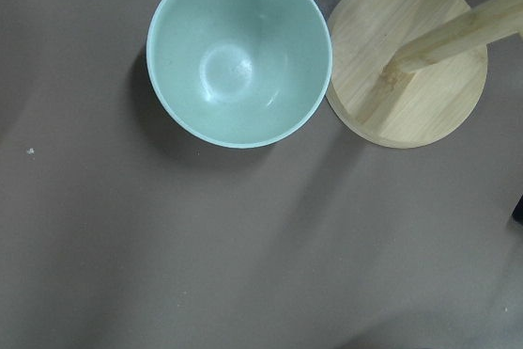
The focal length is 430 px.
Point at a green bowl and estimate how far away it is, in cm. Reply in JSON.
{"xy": [239, 40], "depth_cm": 35.5}
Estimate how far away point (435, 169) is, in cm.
38.3
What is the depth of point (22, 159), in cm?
34.7
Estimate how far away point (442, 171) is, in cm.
38.4
